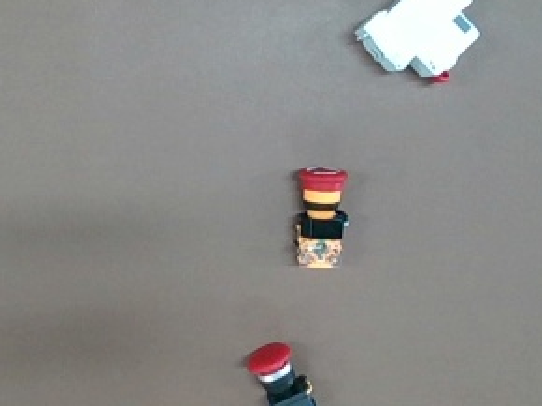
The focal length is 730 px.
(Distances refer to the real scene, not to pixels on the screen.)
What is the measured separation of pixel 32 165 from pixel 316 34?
0.250 meters

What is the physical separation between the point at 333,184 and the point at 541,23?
0.208m

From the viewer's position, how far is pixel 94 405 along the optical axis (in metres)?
0.603

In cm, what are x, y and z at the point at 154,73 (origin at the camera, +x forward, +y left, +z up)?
(57.4, 9.4, 10.3)

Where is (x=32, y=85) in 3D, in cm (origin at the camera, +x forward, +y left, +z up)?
(56.5, 19.1, 9.5)

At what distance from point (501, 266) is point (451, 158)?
101 millimetres

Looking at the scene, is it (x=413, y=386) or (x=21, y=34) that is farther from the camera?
(x=413, y=386)

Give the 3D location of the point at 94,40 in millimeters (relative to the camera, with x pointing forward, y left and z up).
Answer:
(566, 140, 129)

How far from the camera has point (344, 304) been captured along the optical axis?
2.015 feet

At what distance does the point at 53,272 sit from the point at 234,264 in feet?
0.496

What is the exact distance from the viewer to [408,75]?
1.952 feet

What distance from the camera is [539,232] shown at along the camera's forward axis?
2.040 ft

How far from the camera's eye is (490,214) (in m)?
0.616

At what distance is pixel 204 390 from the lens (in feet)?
2.006

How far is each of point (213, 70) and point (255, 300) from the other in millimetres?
191

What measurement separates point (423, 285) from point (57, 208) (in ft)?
1.017

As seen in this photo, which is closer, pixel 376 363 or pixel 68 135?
pixel 68 135

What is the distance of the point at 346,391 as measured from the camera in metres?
0.624

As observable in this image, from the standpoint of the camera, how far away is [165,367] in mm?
606

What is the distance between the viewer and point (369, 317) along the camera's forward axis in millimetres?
618
